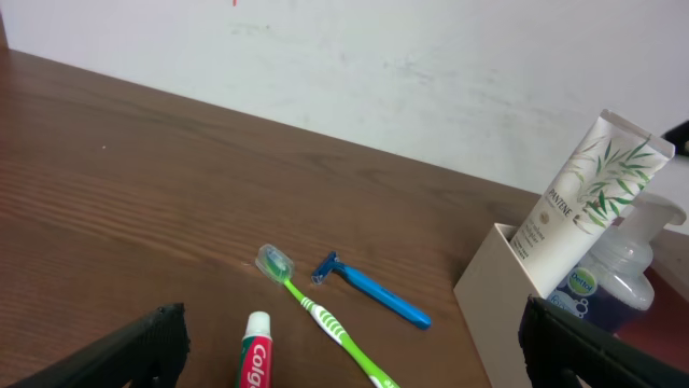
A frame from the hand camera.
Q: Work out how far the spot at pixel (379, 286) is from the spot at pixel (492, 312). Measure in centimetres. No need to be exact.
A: About 10 centimetres.
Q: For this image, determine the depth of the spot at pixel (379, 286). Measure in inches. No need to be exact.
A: Close to 13 inches.
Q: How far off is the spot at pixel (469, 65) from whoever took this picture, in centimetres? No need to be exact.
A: I'd say 54 centimetres.
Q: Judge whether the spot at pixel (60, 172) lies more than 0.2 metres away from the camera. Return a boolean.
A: true
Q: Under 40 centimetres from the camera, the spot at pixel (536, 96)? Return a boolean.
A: false
